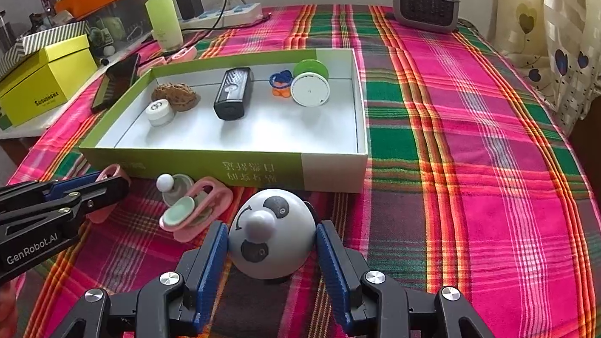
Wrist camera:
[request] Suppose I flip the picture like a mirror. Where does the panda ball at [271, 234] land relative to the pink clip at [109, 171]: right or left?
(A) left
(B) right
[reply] A
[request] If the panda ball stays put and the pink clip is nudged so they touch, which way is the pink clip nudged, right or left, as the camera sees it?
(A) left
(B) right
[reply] B
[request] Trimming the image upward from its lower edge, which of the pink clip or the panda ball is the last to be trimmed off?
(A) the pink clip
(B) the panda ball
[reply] A
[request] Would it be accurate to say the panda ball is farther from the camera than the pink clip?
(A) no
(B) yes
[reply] A
